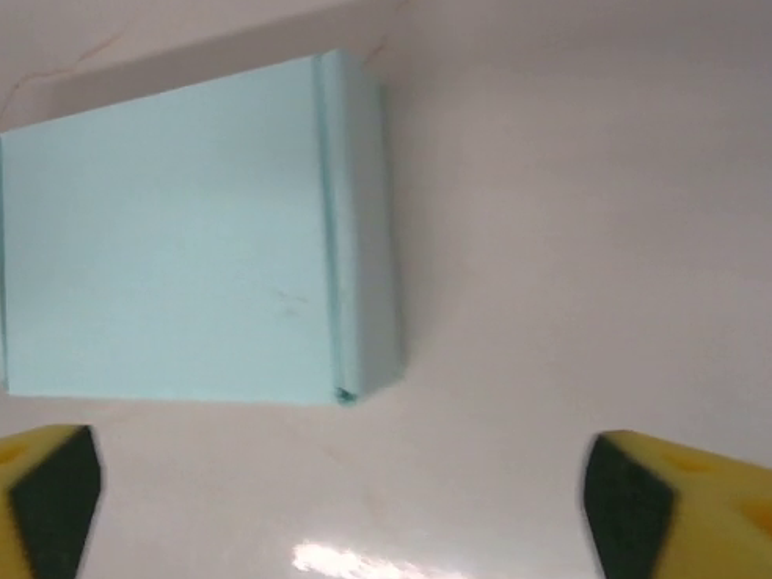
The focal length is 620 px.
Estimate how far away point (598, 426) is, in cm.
18.4
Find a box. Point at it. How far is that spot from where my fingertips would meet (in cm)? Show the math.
Where the fingertips would meet: at (341, 457), depth ≈ 9.4 cm
Box: at (195, 236), depth ≈ 19.7 cm
Forward = object depth − fingertip depth = 19.7 − 9.4 = 10.3 cm
Right of the fingertips ≈ -4.5 cm
Down from the fingertips ≈ -3.4 cm
Distance = √(forward² + right² + down²) = √(10.3² + (-4.5)² + (-3.4)²) = 11.7 cm
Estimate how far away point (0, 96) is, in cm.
30.2
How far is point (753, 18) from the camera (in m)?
0.168
